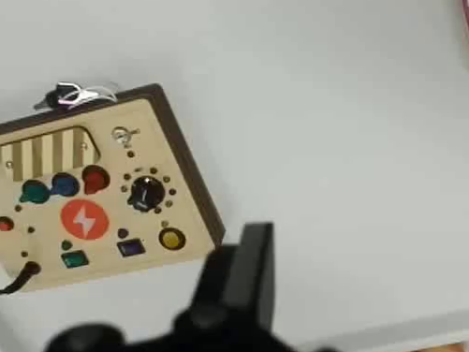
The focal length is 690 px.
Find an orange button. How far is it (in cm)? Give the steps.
Position in the image: (84, 216)
Edge pixels: (61, 220), (109, 220)
Size in the image = 109 - 61 = 48 px
True size: about 4.0 cm
Depth = focal length * true size / size in the image = 690 * 4.0 / 48 = 57.5 cm
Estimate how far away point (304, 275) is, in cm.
61.4
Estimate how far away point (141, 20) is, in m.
0.507
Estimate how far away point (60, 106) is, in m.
0.538
